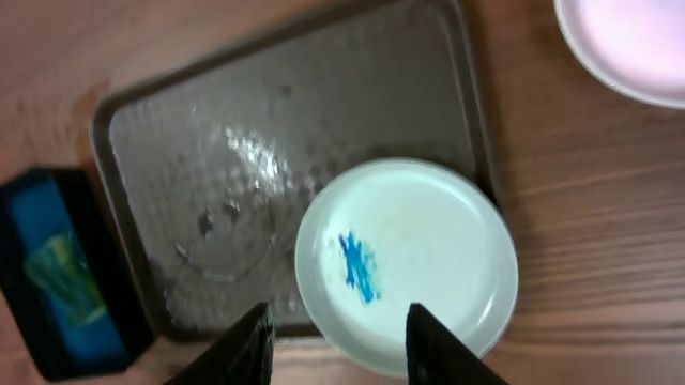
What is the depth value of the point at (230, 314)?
About 391mm.

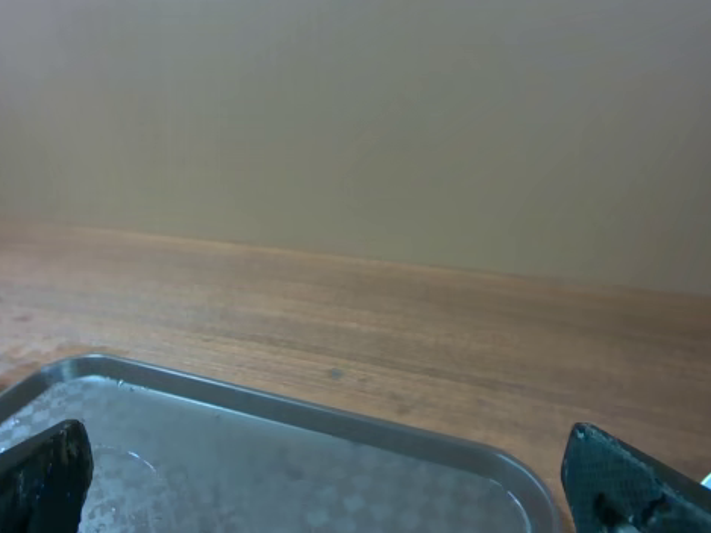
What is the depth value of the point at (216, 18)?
About 582mm.

